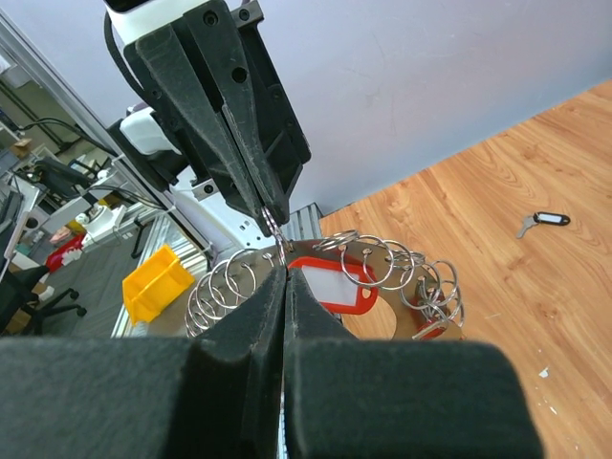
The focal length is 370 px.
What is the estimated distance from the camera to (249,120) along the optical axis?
0.18m

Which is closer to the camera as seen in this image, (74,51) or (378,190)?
(74,51)

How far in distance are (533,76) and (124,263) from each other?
3.24m

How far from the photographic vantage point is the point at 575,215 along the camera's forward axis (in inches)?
21.99

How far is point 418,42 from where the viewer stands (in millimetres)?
718

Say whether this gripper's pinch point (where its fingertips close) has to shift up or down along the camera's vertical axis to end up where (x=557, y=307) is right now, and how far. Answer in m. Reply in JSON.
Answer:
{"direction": "down", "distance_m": 0.085}

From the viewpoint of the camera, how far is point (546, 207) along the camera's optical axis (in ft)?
1.95

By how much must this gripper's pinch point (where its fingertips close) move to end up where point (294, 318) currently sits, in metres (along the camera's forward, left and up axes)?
(-0.058, -0.004, -0.003)

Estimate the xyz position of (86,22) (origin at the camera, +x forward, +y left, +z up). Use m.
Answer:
(0.634, 0.373, 0.352)

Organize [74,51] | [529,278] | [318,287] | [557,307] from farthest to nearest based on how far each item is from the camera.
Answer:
1. [74,51]
2. [529,278]
3. [557,307]
4. [318,287]

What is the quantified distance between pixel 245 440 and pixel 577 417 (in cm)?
47.6

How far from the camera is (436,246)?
64.5 centimetres

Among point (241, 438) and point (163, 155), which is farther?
point (163, 155)

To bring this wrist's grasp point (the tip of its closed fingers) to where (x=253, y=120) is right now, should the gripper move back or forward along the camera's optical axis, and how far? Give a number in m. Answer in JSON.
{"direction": "forward", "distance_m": 0.027}

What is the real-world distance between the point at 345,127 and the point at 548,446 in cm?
63.4

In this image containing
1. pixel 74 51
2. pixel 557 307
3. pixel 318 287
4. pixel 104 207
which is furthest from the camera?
pixel 104 207

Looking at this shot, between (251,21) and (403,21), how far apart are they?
0.60 meters

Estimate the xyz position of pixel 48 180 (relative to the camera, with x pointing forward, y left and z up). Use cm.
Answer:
(124.5, 86.1, 15.8)

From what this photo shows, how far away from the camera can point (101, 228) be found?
137.3cm

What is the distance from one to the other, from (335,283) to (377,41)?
2.228 feet

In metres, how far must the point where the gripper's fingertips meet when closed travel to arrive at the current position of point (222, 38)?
0.12

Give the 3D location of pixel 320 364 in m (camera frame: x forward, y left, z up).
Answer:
(0.032, -0.002, -0.012)

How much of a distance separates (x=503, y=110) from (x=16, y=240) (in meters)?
0.98

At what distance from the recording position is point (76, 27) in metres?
0.64

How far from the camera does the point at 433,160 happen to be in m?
0.87

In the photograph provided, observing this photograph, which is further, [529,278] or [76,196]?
[76,196]

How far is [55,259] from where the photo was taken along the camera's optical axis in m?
3.85
